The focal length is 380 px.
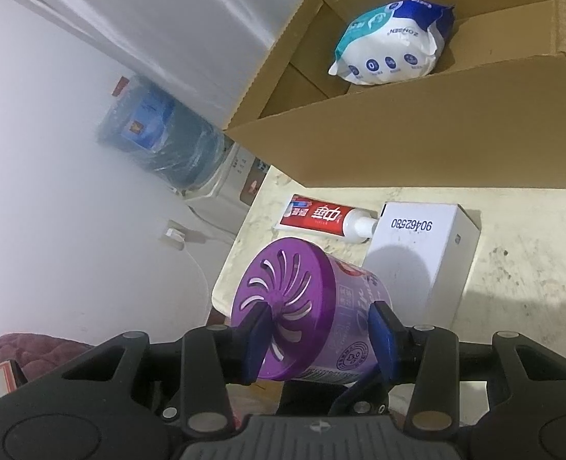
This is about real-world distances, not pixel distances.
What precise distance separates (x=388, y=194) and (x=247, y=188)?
953 millimetres

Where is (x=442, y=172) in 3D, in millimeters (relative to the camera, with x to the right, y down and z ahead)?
(107, -38, 237)

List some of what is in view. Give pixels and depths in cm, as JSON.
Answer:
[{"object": "open cardboard box", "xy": [426, 141], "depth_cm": 21.0}, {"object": "red toothpaste tube", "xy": [318, 218], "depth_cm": 31.9}, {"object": "white carton", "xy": [426, 249], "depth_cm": 20.4}]

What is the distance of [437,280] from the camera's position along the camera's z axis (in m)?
0.194

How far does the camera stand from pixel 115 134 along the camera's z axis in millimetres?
1014

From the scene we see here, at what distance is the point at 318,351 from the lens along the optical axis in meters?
0.124

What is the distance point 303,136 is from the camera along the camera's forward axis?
0.281 m

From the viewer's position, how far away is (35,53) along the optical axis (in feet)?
2.790

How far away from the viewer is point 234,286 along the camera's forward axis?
0.416 meters

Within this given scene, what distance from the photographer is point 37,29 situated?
0.827m

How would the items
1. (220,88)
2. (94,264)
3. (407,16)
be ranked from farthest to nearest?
(94,264)
(220,88)
(407,16)

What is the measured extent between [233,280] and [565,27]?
38.4 centimetres

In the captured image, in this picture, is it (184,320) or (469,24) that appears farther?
(184,320)

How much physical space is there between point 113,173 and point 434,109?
112.5 centimetres

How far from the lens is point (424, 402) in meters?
0.060

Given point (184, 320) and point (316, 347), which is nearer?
point (316, 347)

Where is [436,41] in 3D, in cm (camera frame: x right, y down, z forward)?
(13.6, -17.0, 29.4)

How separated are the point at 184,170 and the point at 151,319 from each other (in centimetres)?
54.2
